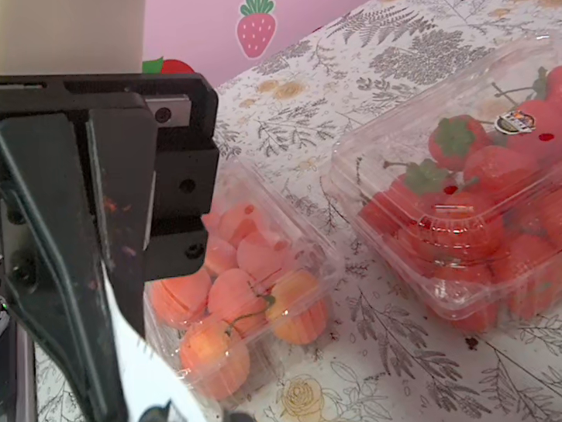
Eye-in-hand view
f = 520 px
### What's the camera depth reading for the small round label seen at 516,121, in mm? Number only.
354

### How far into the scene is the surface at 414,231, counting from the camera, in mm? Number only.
345

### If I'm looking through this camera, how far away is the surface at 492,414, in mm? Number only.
321

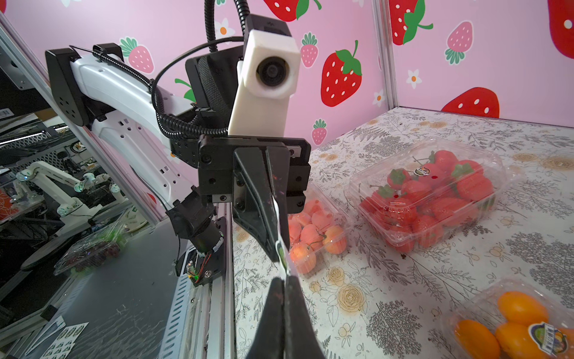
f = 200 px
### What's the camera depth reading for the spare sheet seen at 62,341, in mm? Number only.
443

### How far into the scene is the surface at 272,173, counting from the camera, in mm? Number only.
162

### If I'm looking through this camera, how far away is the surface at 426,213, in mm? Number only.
295

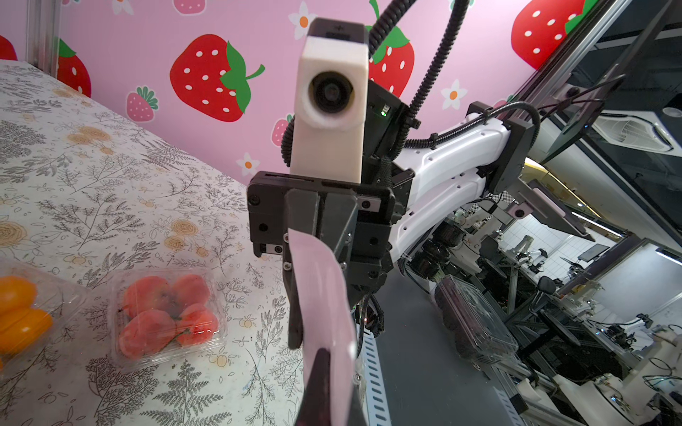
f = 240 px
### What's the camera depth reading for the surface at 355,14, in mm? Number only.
493

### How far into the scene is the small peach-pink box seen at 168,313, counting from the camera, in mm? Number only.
237

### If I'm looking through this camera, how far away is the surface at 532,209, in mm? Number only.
595

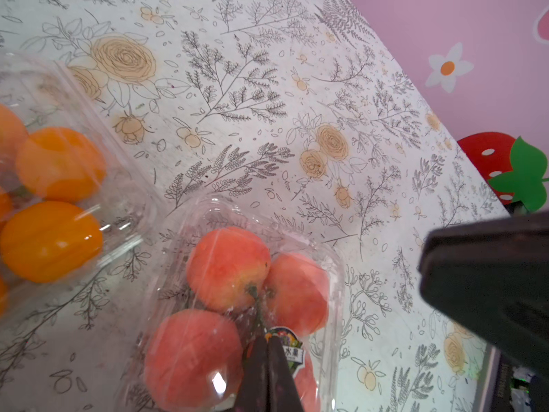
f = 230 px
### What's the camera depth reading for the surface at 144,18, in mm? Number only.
182

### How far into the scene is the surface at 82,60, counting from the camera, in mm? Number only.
148

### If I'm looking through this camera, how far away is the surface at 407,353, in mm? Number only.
182

